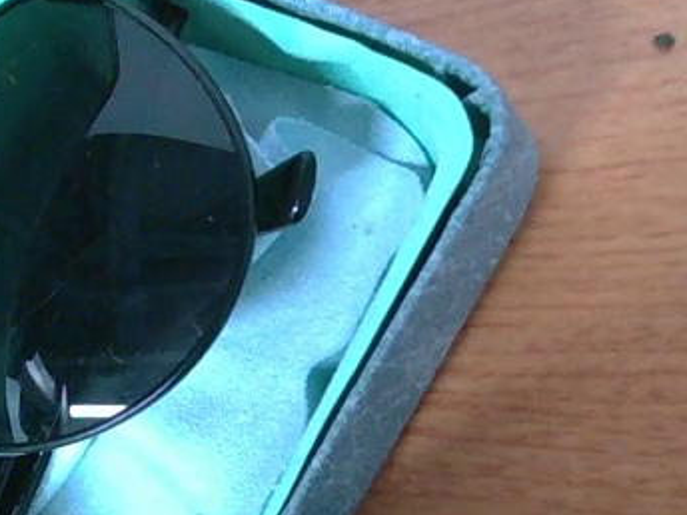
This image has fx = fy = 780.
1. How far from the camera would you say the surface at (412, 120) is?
Somewhere near 0.094 m.
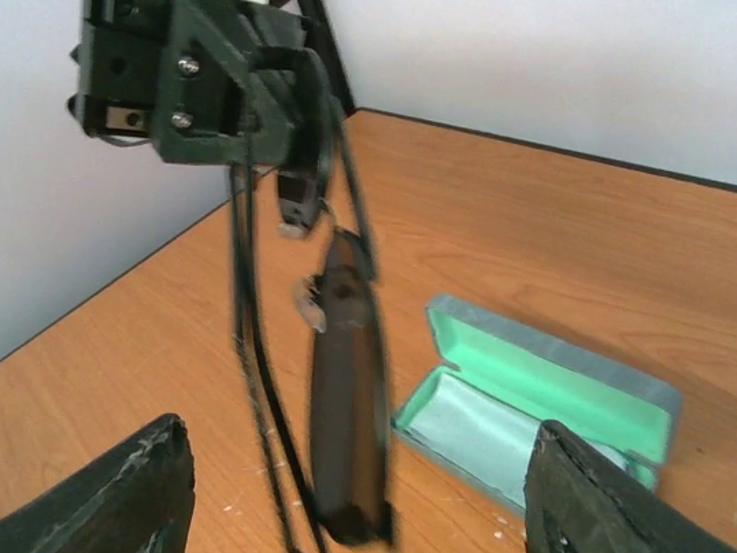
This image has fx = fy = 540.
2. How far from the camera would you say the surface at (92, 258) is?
Somewhere near 0.693 m.
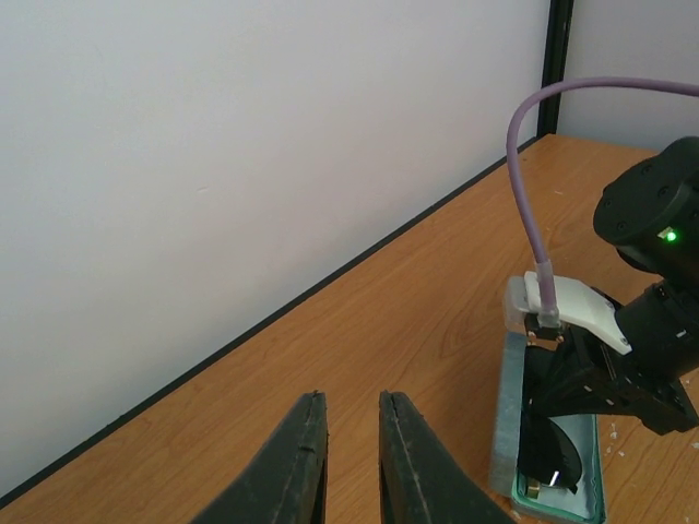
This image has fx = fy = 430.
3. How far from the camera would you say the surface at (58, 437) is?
Somewhere near 0.446 m.
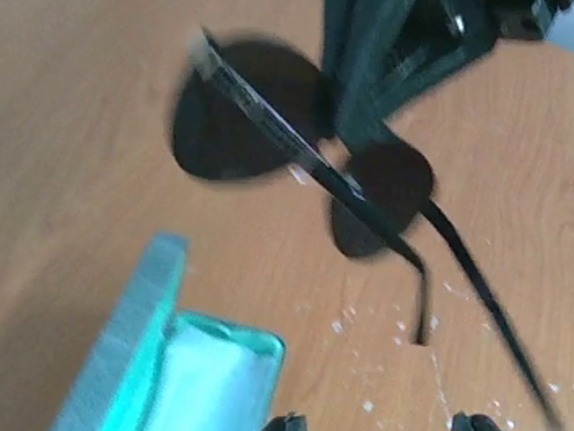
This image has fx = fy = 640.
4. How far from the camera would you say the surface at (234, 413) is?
Somewhere near 0.345 m.
